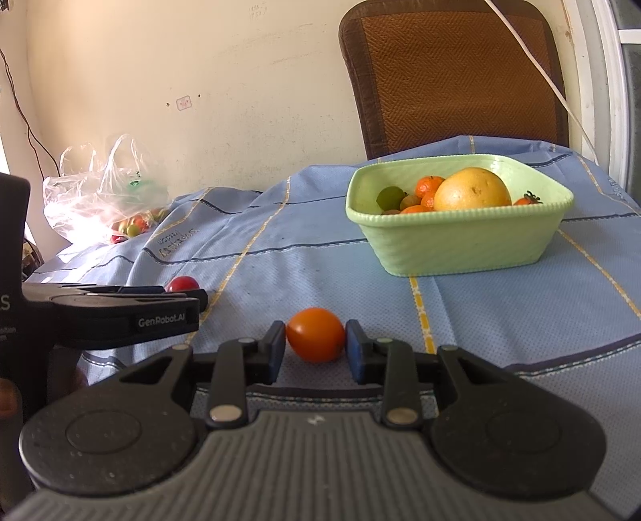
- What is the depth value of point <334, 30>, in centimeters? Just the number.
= 36.8
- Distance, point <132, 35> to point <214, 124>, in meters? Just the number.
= 0.302
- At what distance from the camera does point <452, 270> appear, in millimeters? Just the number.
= 188
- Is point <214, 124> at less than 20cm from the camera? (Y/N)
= N.
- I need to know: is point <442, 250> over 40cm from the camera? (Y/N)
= N.
